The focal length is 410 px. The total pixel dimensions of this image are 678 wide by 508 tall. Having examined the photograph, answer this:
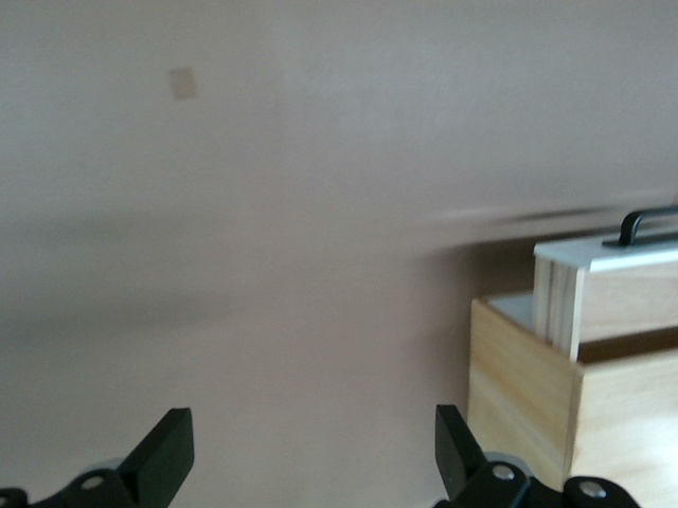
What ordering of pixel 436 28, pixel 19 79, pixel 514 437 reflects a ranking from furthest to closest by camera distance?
pixel 514 437
pixel 436 28
pixel 19 79

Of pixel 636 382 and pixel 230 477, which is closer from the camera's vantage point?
pixel 636 382

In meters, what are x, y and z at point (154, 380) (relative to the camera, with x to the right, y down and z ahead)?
(-0.231, 0.150, 0.501)

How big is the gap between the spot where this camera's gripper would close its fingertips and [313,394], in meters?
0.412

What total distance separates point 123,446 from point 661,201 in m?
0.813

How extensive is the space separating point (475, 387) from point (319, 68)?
18.60 inches

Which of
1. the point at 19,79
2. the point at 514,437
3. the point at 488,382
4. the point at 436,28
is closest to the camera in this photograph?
the point at 19,79

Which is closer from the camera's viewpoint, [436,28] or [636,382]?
[636,382]

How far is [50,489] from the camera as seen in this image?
19.95 inches

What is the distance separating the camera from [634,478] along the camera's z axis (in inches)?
16.99

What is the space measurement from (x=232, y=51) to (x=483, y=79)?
28.9cm

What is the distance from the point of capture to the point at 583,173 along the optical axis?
1.812ft

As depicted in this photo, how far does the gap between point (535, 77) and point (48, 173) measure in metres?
0.561

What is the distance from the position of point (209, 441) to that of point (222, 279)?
227 mm

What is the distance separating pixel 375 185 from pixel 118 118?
0.286 meters

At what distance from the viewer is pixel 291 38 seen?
0.430 m

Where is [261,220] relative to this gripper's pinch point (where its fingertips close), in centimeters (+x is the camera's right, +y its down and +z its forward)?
(-8.4, -10.6, 31.2)

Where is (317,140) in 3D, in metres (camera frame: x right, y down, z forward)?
(-0.028, -0.134, 0.464)

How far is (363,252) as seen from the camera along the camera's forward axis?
20.31 inches

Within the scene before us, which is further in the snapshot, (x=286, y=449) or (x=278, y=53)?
(x=286, y=449)

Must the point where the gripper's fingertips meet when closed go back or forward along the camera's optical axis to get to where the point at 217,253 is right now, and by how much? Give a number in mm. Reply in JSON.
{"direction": "forward", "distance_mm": 311}

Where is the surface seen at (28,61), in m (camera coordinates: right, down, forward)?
(-0.299, -0.187, 0.388)

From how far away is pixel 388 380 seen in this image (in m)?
0.577

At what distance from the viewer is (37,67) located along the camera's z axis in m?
0.390

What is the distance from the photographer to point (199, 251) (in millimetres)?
471

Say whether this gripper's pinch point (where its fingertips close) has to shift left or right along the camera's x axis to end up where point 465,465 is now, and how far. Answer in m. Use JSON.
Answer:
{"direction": "right", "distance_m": 0.045}

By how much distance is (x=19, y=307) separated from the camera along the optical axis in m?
0.445
